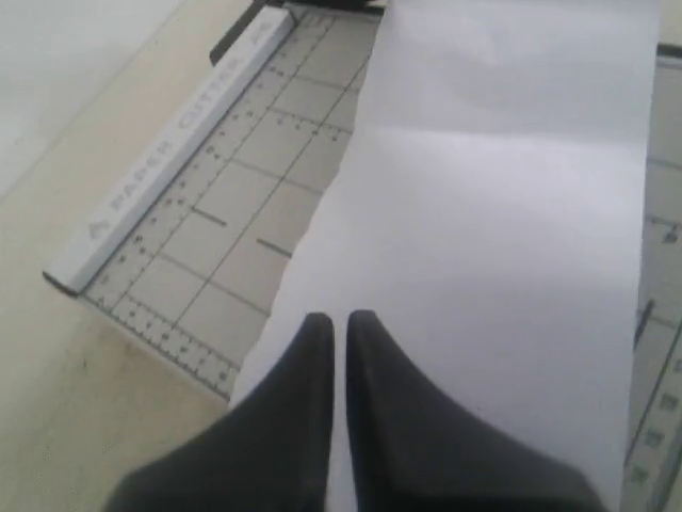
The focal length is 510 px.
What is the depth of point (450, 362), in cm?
15.2
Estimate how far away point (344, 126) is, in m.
0.213
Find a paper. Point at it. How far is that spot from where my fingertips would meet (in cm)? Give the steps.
Where the fingertips would meet: at (332, 352), depth ~ 12.1 cm
Paper: at (476, 219), depth ~ 17.4 cm
Ahead = object depth - fingertip depth = 17.4 - 12.1 = 5.3 cm
Right of the fingertips ~ 4.9 cm
Down from the fingertips ~ -3.3 cm
Straight-line distance = sqrt(ahead**2 + right**2 + down**2) = sqrt(5.3**2 + 4.9**2 + (-3.3)**2) = 7.9 cm
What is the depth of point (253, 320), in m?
0.180
